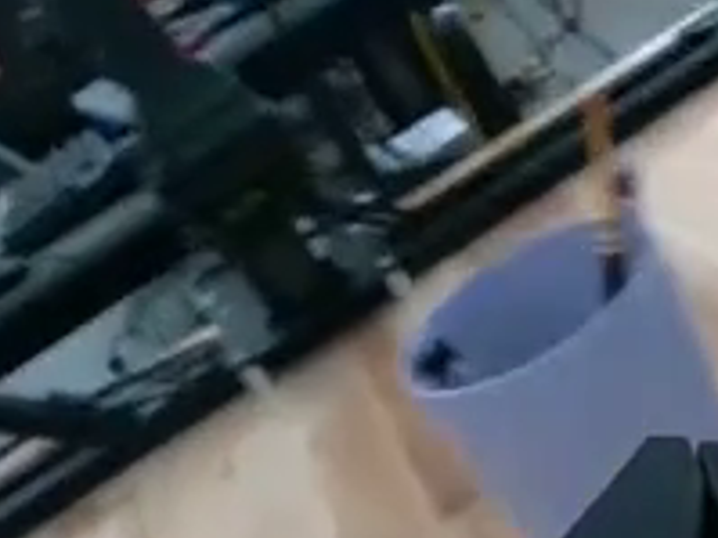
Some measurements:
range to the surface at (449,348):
32.7cm
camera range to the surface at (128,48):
71.5cm
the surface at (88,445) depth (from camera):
77.7cm
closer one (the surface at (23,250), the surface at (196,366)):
The surface at (196,366)
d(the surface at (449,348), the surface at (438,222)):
47.1cm
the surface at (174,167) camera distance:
71.6cm
